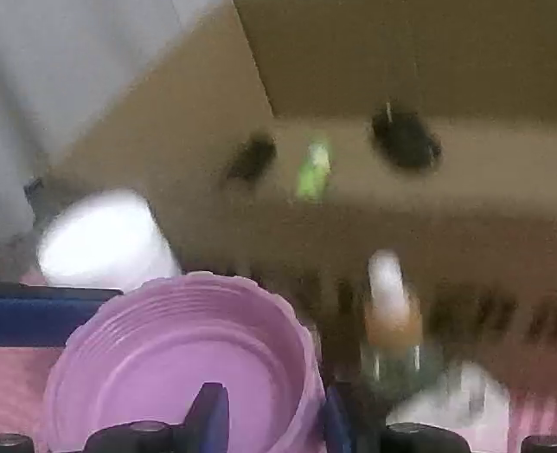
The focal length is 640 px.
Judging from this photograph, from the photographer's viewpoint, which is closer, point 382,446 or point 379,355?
point 382,446

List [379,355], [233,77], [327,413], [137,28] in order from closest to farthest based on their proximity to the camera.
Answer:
1. [327,413]
2. [379,355]
3. [233,77]
4. [137,28]

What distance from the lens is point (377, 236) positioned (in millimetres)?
230

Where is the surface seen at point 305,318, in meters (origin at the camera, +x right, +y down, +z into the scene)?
(0.012, 0.040, 0.282)

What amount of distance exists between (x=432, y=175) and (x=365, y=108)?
0.274 ft

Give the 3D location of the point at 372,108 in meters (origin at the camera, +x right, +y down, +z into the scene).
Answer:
(0.064, -0.080, 0.433)

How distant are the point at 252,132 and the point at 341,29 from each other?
3.75 inches

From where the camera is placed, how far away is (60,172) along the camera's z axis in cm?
28.1

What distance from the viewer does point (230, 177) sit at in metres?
0.404

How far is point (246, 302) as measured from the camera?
6.12 inches

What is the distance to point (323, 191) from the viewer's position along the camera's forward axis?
1.277 ft

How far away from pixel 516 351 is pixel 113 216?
17.0cm

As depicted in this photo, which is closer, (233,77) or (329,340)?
(329,340)

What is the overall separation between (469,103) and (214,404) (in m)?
0.331

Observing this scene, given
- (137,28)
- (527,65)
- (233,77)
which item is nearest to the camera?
(527,65)

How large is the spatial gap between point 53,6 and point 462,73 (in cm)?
108.9

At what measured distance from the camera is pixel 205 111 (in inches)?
15.55

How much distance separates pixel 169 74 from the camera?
0.362m

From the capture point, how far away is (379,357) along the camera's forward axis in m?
0.227

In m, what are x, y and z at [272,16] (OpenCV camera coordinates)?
(-0.004, -0.139, 0.415)

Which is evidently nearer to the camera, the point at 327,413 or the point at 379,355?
the point at 327,413

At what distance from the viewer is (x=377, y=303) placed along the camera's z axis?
216mm

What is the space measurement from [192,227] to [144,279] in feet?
0.107
